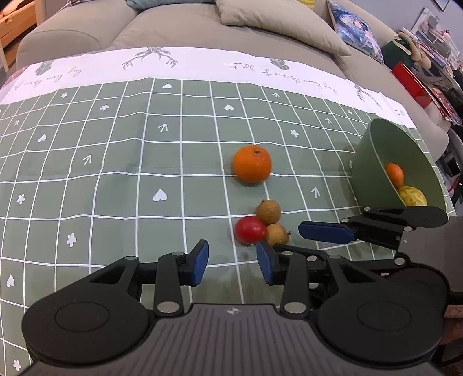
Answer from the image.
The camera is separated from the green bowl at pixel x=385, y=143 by 30 cm.
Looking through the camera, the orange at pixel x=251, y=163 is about 23 cm away.
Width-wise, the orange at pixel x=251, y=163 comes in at 4 cm.
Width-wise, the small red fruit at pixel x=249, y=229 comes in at 3 cm.
